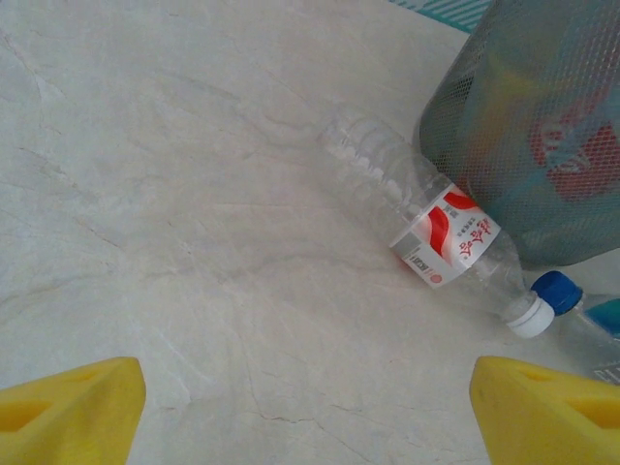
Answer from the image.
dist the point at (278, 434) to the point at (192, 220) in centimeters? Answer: 16 centimeters
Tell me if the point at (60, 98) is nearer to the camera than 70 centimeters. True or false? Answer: True
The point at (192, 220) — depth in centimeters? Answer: 29 centimeters
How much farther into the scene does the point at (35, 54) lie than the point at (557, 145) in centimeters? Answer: 10 centimeters
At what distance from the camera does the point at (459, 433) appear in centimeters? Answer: 27 centimeters
